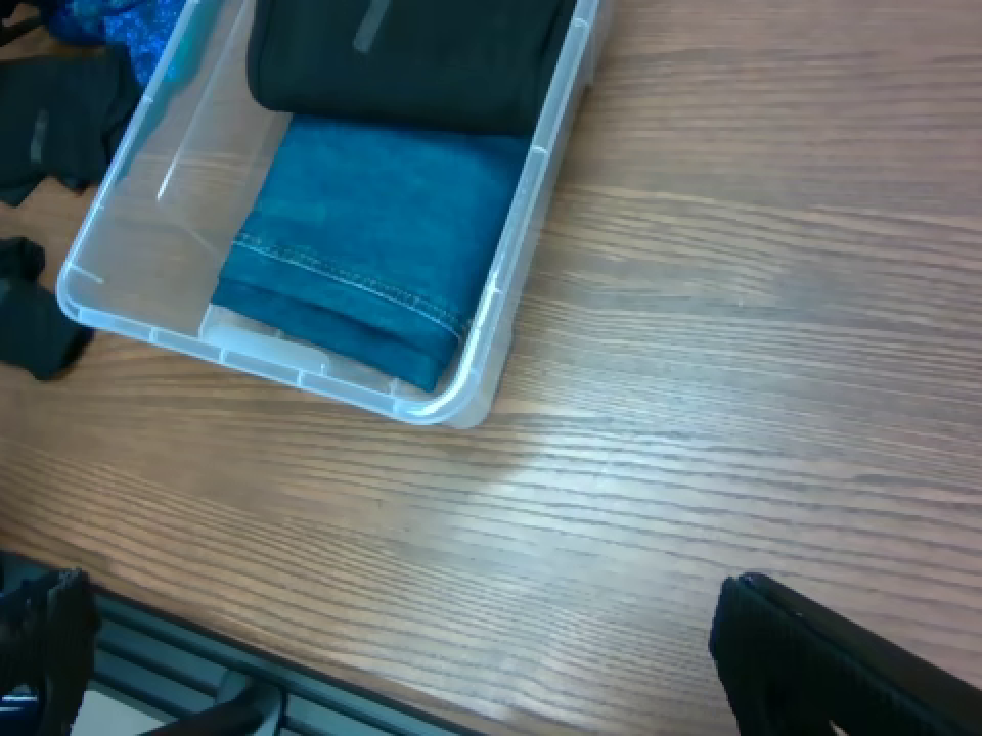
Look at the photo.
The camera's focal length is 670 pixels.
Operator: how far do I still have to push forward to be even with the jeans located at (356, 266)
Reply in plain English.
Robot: Depth-wise, along the approach, the jeans located at (356, 266) lie in front of the fingers by 0.356 m.
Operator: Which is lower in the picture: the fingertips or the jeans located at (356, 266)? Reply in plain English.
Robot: In the picture, the fingertips appear lower than the jeans located at (356, 266).
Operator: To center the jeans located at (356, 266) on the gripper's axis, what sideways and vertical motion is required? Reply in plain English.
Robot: The sideways and vertical offset from the gripper's axis to the jeans located at (356, 266) is 0.033 m to the left and 0.052 m down.
